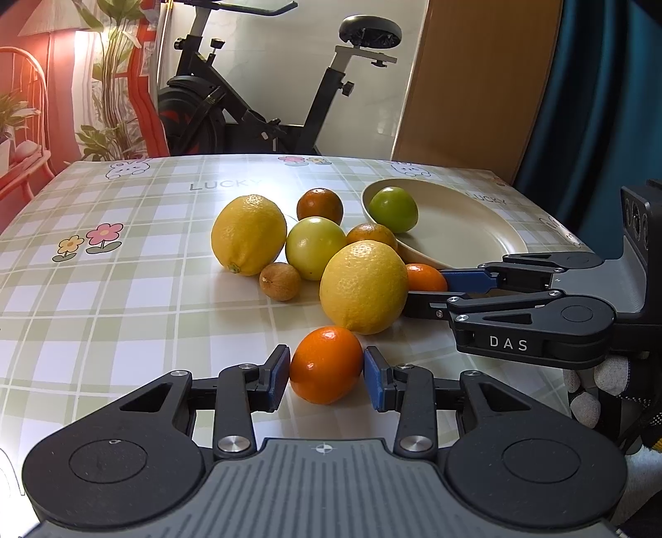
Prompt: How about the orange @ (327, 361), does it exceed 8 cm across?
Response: no

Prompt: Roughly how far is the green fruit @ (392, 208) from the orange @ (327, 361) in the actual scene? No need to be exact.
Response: ~19 cm

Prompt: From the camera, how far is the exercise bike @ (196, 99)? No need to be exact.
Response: Roughly 95 cm from the viewpoint.

